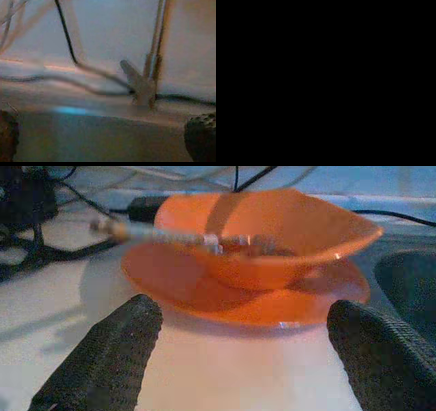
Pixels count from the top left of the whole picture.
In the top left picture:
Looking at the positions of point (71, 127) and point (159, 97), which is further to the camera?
point (159, 97)

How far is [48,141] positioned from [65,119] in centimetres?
4.6

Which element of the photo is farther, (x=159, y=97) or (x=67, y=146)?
(x=159, y=97)

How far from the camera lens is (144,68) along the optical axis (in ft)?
1.466

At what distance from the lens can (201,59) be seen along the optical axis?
0.476 m

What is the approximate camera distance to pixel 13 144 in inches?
3.50

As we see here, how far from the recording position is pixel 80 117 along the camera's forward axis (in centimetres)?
41.7

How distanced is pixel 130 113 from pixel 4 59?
26.9 centimetres

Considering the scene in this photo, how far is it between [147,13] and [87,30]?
10.5 centimetres

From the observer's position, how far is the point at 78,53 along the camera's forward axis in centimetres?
48.0

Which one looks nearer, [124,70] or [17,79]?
[124,70]

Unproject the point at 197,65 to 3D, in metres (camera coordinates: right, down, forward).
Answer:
(0.157, -0.027, 0.480)

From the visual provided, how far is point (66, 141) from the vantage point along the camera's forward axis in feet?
1.382

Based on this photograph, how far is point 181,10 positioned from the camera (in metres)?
0.448

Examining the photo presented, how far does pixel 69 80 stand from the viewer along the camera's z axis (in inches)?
19.44

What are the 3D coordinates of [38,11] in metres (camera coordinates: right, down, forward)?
(-0.121, -0.121, 0.459)

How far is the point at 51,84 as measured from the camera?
49.5cm

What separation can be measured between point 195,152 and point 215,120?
0.014 metres

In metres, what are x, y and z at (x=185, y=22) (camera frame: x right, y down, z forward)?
(0.128, -0.095, 0.456)

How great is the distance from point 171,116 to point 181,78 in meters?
0.091

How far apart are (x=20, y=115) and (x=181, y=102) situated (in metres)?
0.281
